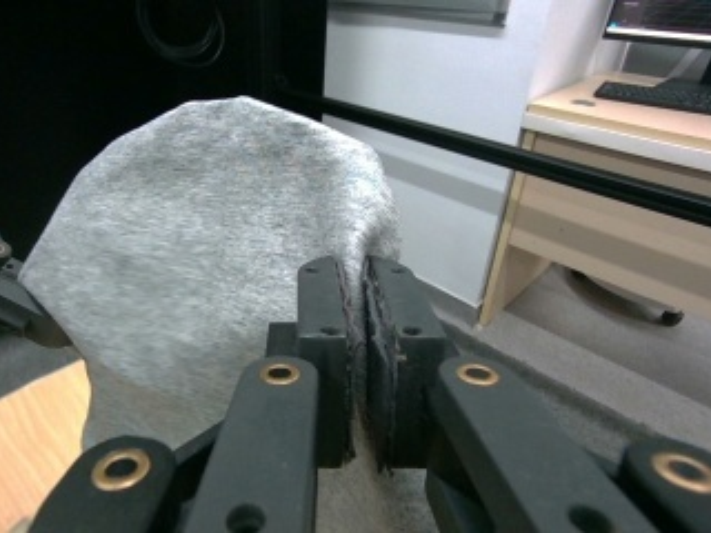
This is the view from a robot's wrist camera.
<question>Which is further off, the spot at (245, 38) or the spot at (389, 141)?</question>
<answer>the spot at (389, 141)</answer>
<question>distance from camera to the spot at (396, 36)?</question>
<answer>142 cm</answer>
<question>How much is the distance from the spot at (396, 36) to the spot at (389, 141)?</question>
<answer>32 cm</answer>
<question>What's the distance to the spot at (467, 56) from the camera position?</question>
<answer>131 cm</answer>
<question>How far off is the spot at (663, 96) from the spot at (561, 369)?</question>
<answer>80 cm</answer>
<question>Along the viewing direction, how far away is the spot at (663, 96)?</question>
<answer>134 cm</answer>
